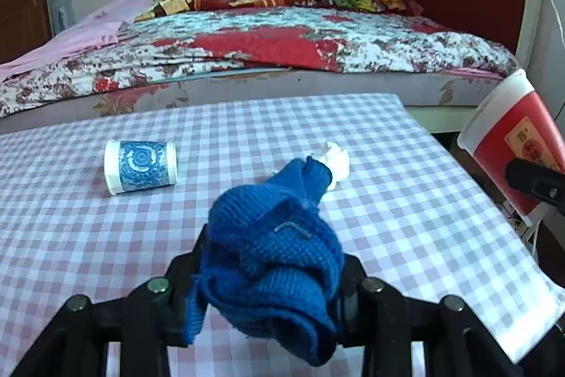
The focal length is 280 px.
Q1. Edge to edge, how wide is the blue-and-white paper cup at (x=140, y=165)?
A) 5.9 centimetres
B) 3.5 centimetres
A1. A

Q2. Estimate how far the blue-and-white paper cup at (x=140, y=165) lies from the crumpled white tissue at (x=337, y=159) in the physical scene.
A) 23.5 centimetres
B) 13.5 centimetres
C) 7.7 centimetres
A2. A

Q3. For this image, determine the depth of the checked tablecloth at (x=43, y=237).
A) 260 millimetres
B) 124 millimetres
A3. A

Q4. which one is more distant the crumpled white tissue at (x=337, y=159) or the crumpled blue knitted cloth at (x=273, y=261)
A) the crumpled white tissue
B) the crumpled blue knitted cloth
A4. A

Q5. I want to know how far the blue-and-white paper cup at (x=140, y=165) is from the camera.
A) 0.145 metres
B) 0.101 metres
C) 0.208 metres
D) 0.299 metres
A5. D

